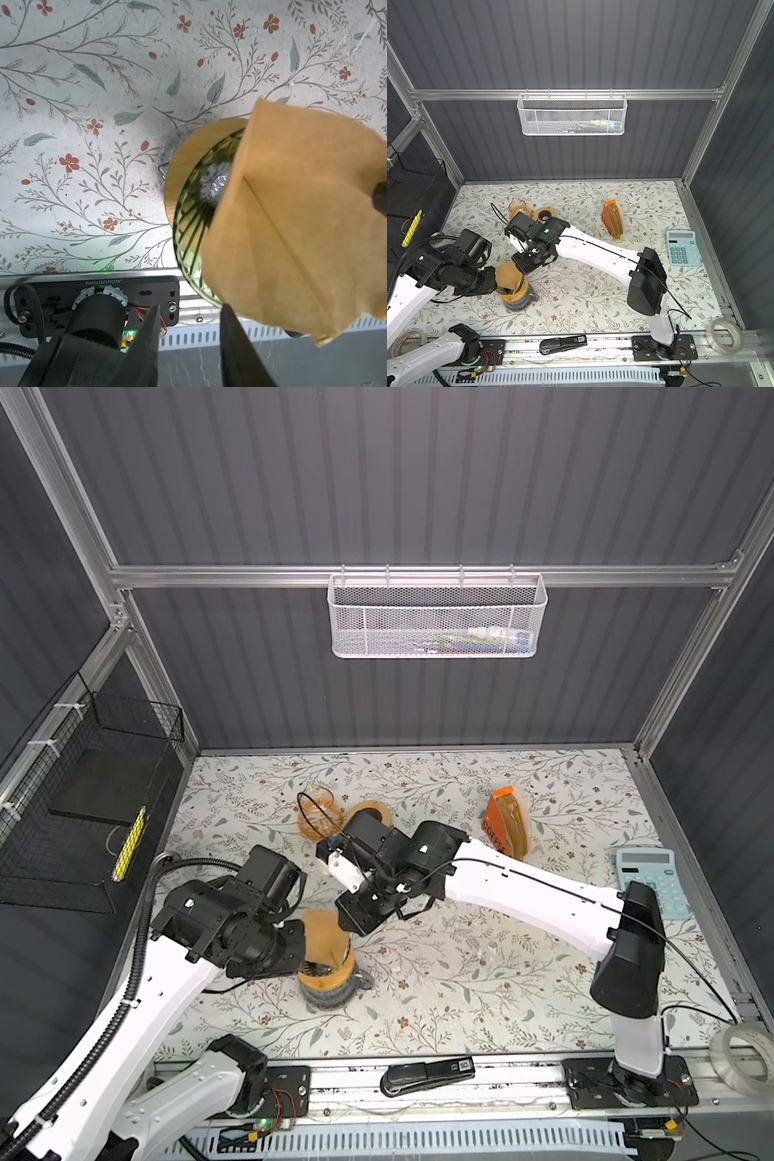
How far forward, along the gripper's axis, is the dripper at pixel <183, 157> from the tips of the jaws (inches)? 3.1 in.
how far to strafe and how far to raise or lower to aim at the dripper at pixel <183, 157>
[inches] Left: 0.1 in and up: 1.7 in.
